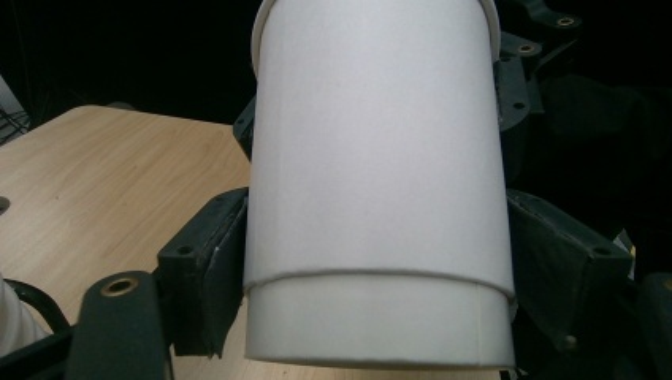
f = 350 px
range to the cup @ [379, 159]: 6.3 cm.
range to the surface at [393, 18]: 7.1 cm.
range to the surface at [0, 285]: 12.2 cm.
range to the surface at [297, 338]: 5.9 cm.
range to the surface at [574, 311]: 6.6 cm.
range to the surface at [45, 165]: 41.8 cm.
